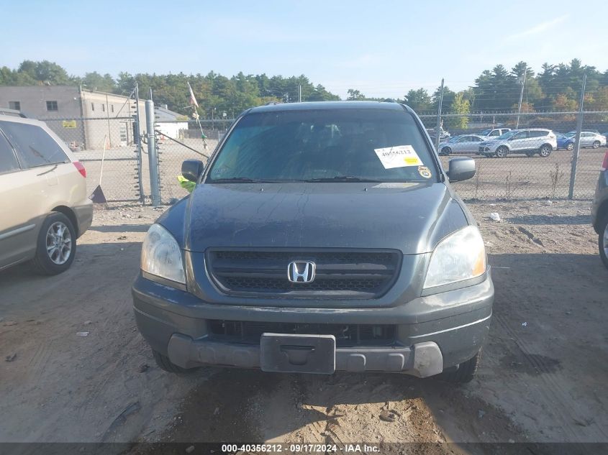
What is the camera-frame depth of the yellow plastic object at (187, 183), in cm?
683.2
